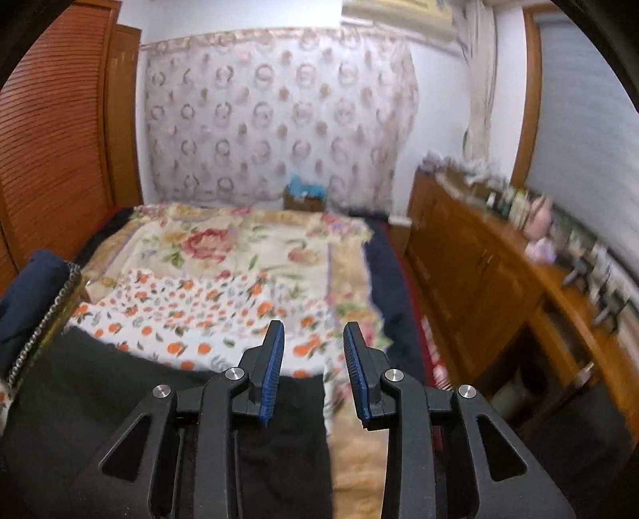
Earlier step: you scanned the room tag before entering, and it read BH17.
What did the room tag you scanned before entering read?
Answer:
The room tag read BH17.
camera to the bed at pixel (x=239, y=239) distance pls
[feet]
Answer:
Approximately 3.7 feet
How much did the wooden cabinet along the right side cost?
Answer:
Can't tell from the photo.
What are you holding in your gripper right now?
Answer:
Nothing; my jaws are open and empty.
If I drew a straight line from point (x=319, y=188) to the bed at pixel (x=239, y=239), how long would it be? [feet]
Answer:
Approximately 3.2 feet
Let me know the depth of point (x=340, y=170). [feet]
Answer:
Approximately 6.1 feet
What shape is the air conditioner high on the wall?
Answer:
It is a long, boxy rectangle.
